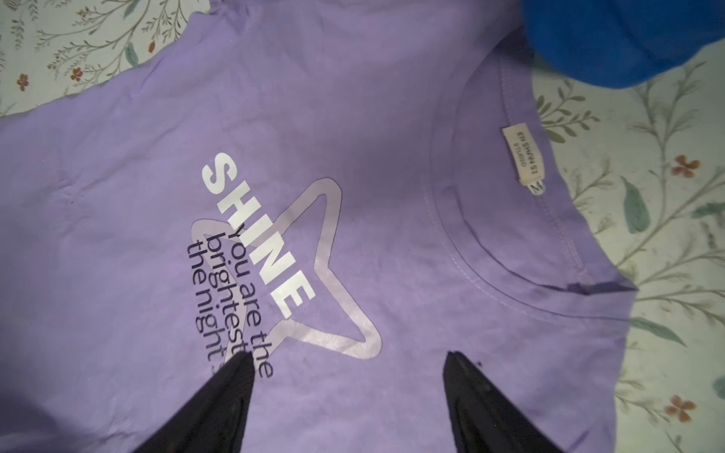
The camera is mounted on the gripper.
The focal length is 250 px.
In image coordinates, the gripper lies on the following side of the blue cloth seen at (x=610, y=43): left.
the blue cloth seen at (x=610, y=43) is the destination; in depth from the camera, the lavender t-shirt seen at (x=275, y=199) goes closer
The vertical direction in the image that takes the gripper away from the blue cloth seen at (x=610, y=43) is down.
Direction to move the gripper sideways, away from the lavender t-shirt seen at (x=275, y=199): right.
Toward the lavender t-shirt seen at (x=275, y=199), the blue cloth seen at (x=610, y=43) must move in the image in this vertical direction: down.
